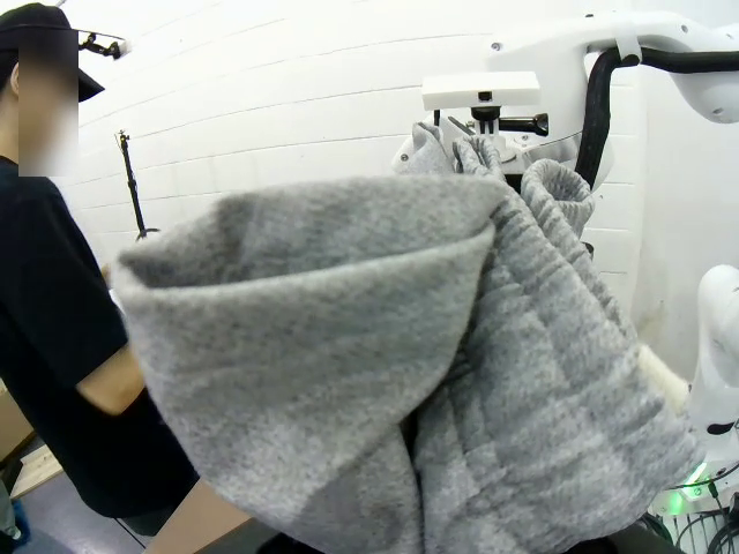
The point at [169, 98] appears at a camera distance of 1.44 m.
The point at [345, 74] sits 1.22 m from the camera.
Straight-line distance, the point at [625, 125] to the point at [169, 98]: 1.68 m.
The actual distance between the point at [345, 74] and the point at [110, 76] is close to 1.15 m.
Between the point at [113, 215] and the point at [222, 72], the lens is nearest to the point at [222, 72].
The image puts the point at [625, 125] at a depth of 1.11 m.
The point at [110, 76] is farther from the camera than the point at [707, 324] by 1.01 m.
